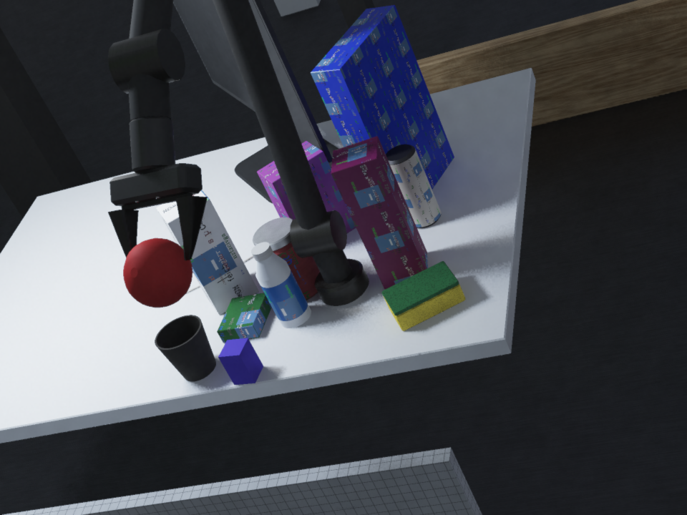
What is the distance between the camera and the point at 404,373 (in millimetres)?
2647

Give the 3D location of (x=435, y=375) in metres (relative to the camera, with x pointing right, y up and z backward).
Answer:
(0.199, -0.256, -2.601)

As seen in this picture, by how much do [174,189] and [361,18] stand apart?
2.275 ft

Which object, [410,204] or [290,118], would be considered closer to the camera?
[290,118]

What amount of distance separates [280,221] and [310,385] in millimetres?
278

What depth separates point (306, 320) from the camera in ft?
6.101

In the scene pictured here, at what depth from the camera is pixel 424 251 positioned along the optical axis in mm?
1858

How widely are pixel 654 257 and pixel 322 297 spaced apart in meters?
1.057

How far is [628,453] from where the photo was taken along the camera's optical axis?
2.216 meters

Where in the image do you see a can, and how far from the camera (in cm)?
(413, 185), 189.5 cm

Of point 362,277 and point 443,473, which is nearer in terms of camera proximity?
point 443,473

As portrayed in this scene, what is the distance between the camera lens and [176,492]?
140.4 centimetres

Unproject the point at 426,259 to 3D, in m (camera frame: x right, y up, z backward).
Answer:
(0.127, -0.003, -1.855)

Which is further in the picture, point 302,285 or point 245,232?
point 245,232

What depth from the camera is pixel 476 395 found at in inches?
98.46

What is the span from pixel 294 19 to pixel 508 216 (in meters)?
2.884

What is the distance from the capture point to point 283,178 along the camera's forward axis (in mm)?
1775

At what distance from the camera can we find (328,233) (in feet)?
5.864
